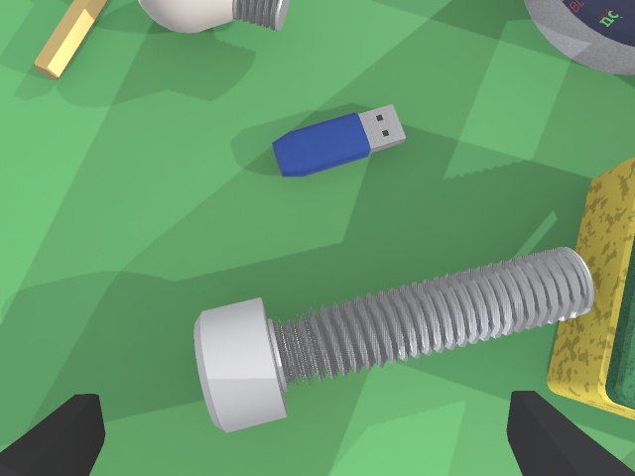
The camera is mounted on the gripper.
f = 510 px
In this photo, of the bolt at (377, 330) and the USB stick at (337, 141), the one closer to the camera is the bolt.
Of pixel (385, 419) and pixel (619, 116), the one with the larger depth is pixel (619, 116).
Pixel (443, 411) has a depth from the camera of 15cm.
